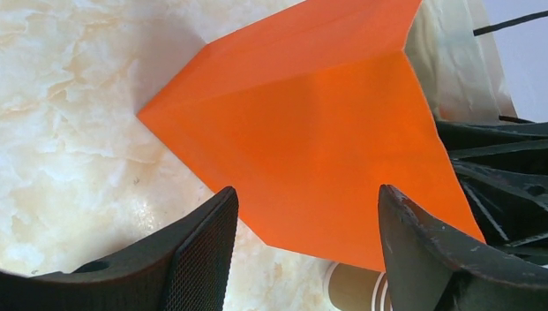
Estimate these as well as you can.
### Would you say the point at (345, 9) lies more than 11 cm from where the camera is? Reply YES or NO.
YES

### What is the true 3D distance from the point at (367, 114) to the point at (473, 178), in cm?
roughly 9.3 cm

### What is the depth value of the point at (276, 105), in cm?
The depth is 22.9 cm.

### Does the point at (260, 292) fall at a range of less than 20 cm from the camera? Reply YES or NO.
NO

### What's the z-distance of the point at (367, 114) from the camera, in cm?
19.1 cm or so.

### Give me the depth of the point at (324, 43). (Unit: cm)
20.8 cm.

